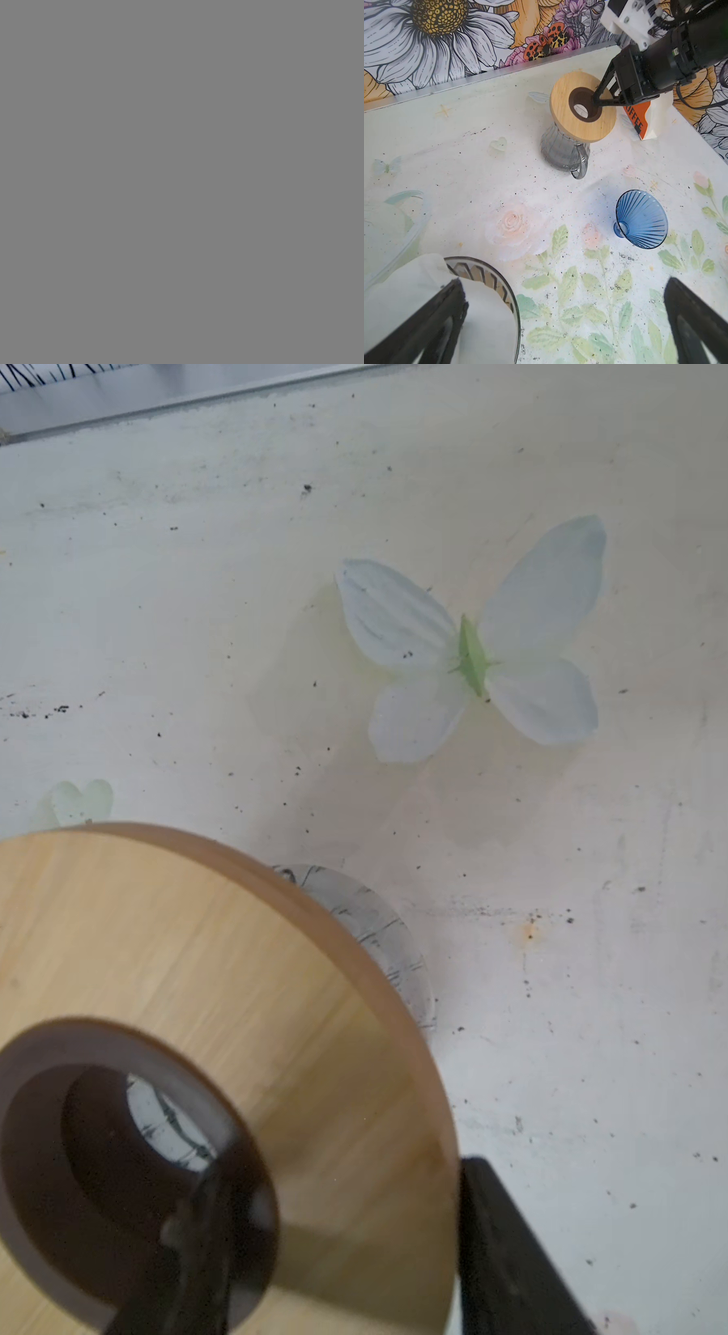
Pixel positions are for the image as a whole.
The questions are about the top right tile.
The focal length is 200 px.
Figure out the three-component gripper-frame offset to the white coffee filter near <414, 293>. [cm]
11.8 cm to the left, then 6.3 cm down, then 4.6 cm forward
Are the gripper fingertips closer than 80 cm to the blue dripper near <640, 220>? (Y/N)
Y
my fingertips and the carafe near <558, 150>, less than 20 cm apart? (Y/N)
N
